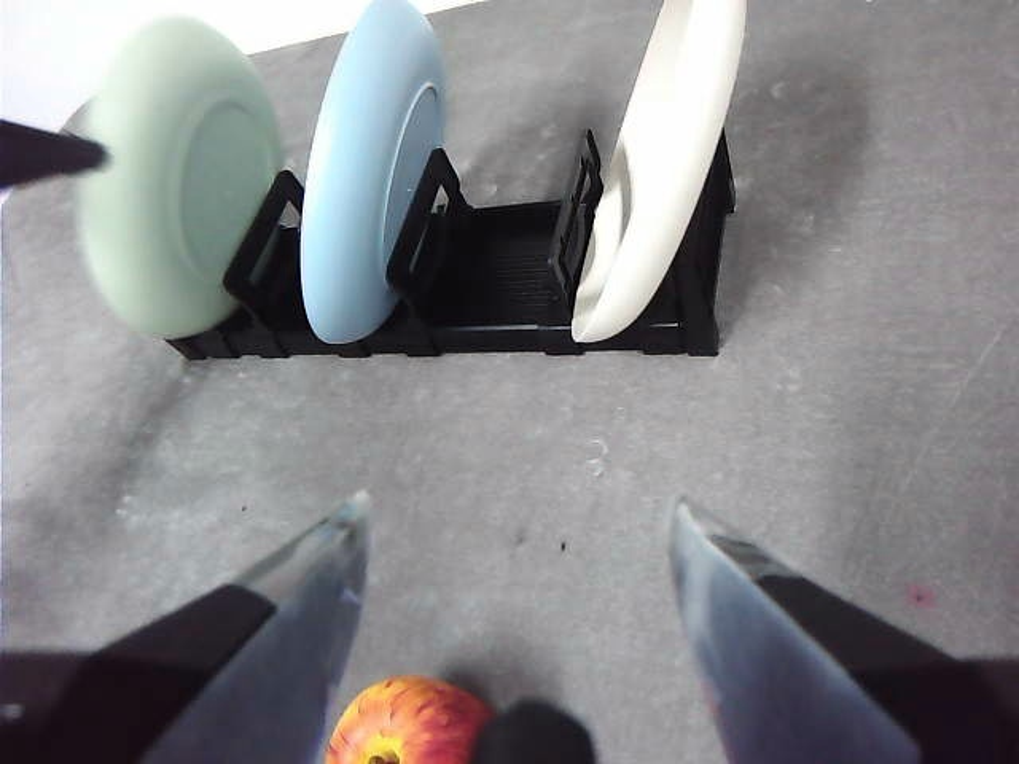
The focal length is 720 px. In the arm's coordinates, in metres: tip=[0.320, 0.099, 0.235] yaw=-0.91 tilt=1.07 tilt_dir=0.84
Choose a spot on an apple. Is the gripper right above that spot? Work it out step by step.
Apple: at (406, 721)
Spot straight below the gripper: (686, 761)
Gap right in the picture ≈ -0.100 m
Gap up in the picture ≈ 0.010 m
Picture right, in the arm's axes = (cos(yaw), sin(yaw)) = (cos(-0.91), sin(-0.91)) = (0.614, -0.790)
Picture up, in the arm's axes = (-sin(yaw), cos(yaw)) = (0.790, 0.614)
Move = gap right × picture right + gap up × picture up = -0.100 × (0.614, -0.790) + 0.010 × (0.790, 0.614) = (-0.054, 0.085) m
Target = tip + move = (0.320, 0.099) + (-0.054, 0.085) = (0.266, 0.184) m
Distance to move = √((-0.054)² + 0.085²) = 0.101 m
Lined up (within 0.02 m)? 0.101 ≥ 0.02, so no
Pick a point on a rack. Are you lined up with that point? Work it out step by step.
Rack: at (480, 271)
Spot straight below the gripper: (686, 761)
Gap right in the picture ≈ -0.096 m
Gap up in the picture ≈ 0.304 m
Picture right, in the arm's axes = (cos(yaw), sin(yaw)) = (cos(-0.91), sin(-0.91)) = (0.614, -0.790)
Picture up, in the arm's axes = (-sin(yaw), cos(yaw)) = (0.790, 0.614)
Move = gap right × picture right + gap up × picture up = -0.096 × (0.614, -0.790) + 0.304 × (0.790, 0.614) = (0.181, 0.262) m
Target = tip + move = (0.320, 0.099) + (0.181, 0.262) = (0.501, 0.361) m
Distance to move = √(0.181² + 0.262²) = 0.318 m
Lined up (within 0.02 m)? 0.318 ≥ 0.02, so no
